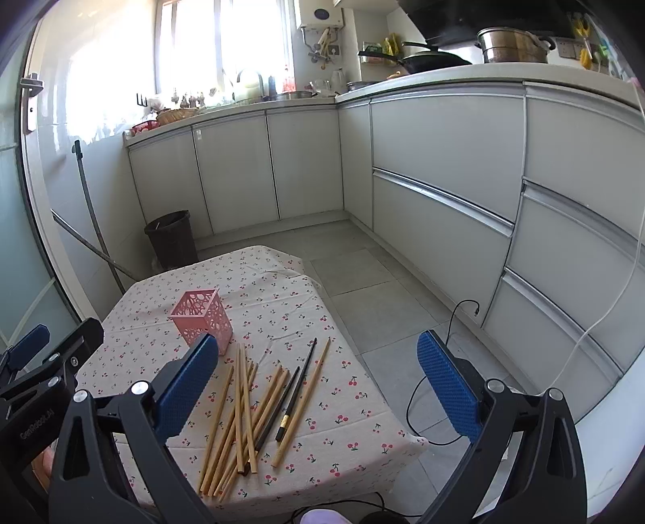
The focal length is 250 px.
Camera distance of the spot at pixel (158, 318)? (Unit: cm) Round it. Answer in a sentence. The spot at pixel (158, 318) has a depth from the camera of 50 cm.
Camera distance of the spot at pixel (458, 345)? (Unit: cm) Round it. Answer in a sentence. The spot at pixel (458, 345) has a depth from the camera of 67 cm.
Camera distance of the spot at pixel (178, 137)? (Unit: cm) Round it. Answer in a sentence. The spot at pixel (178, 137) has a depth from the camera of 103 cm.
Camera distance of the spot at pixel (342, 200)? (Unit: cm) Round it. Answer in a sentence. The spot at pixel (342, 200) has a depth from the camera of 150 cm.
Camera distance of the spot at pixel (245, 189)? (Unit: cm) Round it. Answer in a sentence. The spot at pixel (245, 189) has a depth from the camera of 130 cm.
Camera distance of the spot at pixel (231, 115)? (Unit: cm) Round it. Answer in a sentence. The spot at pixel (231, 115) has a depth from the camera of 107 cm.
